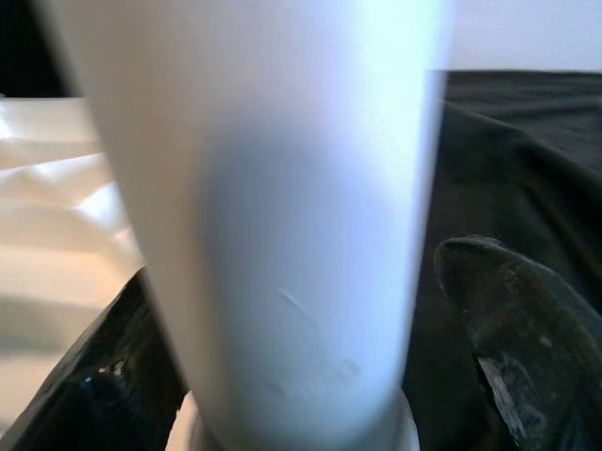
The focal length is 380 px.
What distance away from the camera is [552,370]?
0.202ft

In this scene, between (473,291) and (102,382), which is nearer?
(102,382)

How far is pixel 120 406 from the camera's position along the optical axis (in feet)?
0.202

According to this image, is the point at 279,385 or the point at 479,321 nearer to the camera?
the point at 279,385

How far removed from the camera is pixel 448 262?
0.093 m

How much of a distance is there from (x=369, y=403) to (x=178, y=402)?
3.6 centimetres

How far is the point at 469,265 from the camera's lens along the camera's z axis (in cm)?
8.5

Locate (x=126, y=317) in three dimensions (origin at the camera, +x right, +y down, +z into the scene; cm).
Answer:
(-3.0, 1.7, 6.6)

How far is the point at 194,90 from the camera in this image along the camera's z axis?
0.176ft

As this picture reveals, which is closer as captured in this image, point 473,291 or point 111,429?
point 111,429

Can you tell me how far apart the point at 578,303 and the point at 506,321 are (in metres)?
0.013

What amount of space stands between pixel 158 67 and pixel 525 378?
0.276ft

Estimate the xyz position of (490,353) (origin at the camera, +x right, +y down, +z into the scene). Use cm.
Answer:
(3.8, 2.7, 7.6)

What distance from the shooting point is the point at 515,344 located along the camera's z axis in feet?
0.228

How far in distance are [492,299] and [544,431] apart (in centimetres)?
2.4

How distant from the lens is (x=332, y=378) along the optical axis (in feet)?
0.192

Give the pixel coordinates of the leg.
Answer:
(274,236)

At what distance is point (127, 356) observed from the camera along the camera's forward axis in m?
0.062
